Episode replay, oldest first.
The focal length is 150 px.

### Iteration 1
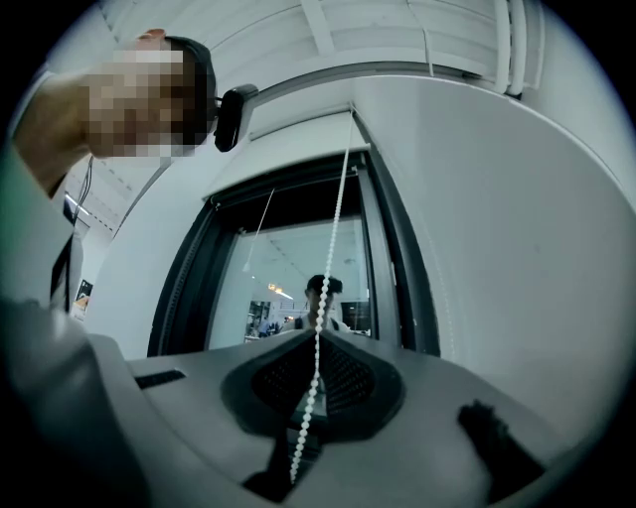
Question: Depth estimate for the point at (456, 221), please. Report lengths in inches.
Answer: 4.7

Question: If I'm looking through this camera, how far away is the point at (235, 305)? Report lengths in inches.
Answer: 22.1


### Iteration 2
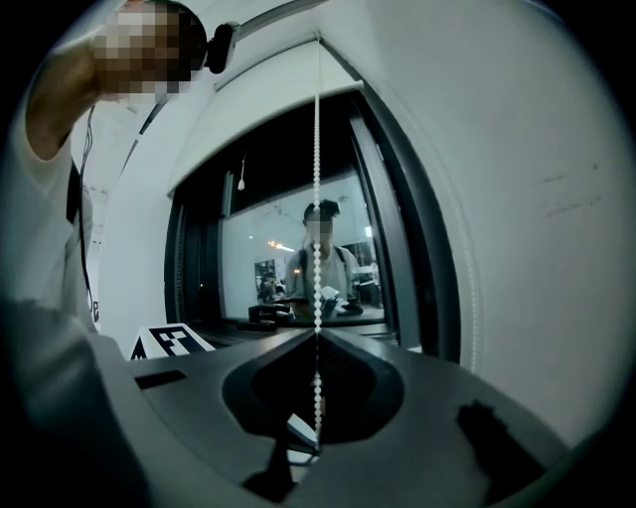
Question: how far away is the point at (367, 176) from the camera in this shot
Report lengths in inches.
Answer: 10.6

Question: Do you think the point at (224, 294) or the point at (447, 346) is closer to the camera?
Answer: point at (447, 346)

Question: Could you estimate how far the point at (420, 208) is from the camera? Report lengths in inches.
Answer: 7.3

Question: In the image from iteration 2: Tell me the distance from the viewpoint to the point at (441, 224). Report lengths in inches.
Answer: 6.8

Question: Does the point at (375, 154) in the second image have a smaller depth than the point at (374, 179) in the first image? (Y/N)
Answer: Y


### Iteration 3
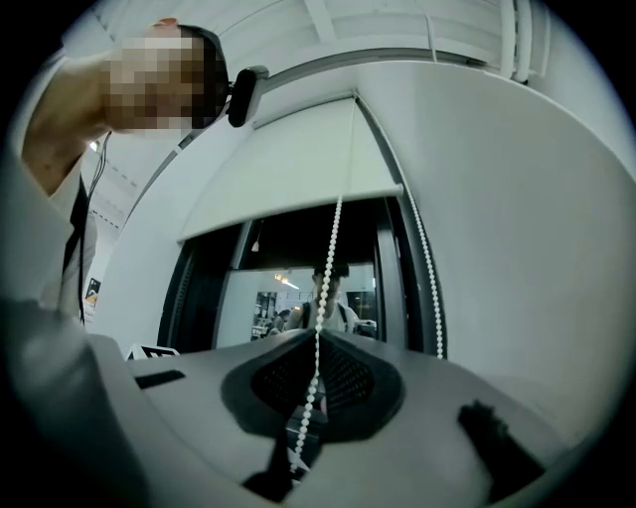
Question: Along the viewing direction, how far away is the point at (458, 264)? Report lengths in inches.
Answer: 5.3

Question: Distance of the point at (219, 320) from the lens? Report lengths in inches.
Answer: 22.0

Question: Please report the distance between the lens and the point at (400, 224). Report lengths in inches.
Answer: 10.4


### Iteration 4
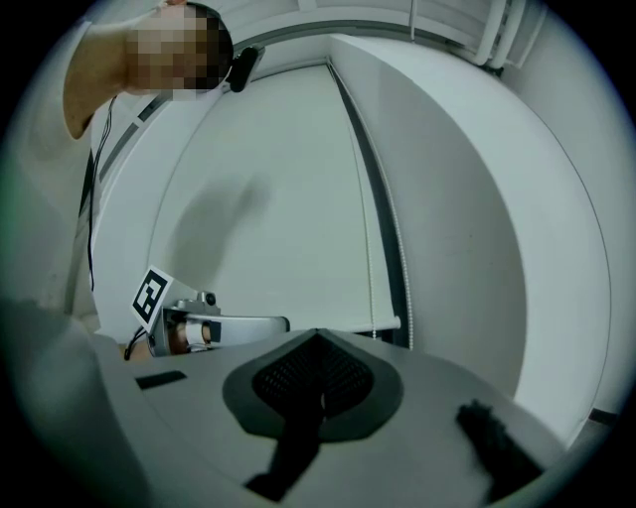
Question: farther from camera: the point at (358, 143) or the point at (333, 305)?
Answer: point at (358, 143)

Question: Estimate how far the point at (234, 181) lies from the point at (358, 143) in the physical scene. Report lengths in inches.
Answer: 14.6

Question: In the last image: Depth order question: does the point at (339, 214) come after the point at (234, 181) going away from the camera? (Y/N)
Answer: N

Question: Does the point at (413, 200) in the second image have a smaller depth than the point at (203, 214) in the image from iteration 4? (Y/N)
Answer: Y

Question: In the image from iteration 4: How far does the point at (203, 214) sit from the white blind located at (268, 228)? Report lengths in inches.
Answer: 9.0

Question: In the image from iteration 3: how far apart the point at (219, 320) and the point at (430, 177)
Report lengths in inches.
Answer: 32.4

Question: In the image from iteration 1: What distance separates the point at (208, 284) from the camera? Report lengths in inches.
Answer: 22.1

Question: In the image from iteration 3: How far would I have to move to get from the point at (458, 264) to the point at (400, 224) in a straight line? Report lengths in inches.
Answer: 5.8

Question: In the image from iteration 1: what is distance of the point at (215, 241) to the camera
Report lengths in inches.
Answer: 24.0

